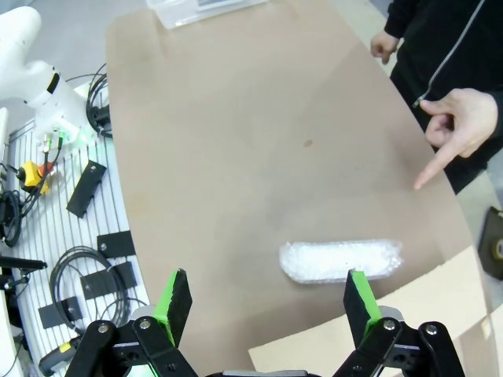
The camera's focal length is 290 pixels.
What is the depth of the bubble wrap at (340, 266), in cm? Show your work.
Physical size ≈ 5.3 cm
Opposite edges: (340, 242), (341, 281)
Size in pixels = √((341 − 340)² + (281 − 242)²) = 39 px
Distance from the camera = focal length × physical size ÷ size in pixels = 290 × 5.3 ÷ 39 = 39.4 cm
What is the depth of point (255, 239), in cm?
46.4
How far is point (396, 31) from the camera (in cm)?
53.6
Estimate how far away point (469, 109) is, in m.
0.288
